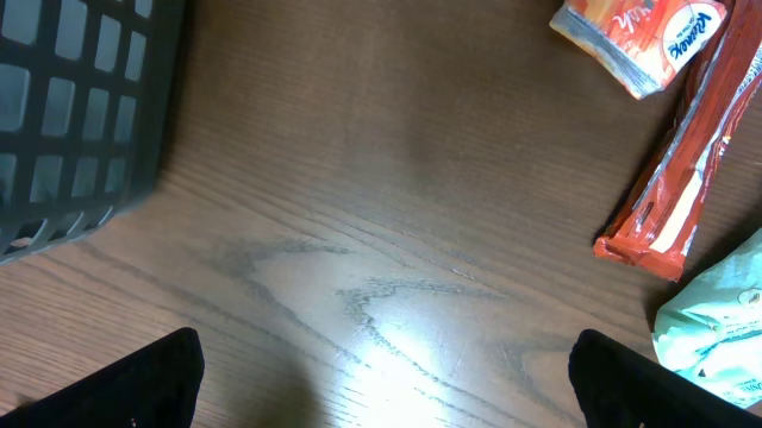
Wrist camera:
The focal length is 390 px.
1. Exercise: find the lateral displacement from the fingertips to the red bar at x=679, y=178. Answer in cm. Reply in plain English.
Taken left-right from the claw, the red bar at x=679, y=178 is located 16.9 cm to the right.
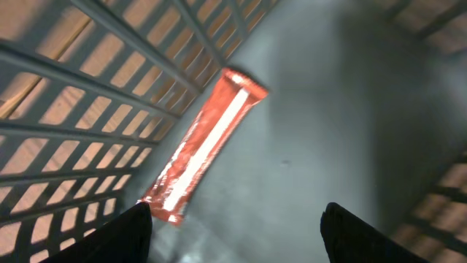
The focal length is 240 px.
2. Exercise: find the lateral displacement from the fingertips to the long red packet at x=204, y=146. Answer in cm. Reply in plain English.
Taken left-right from the claw, the long red packet at x=204, y=146 is located 3.2 cm to the left.
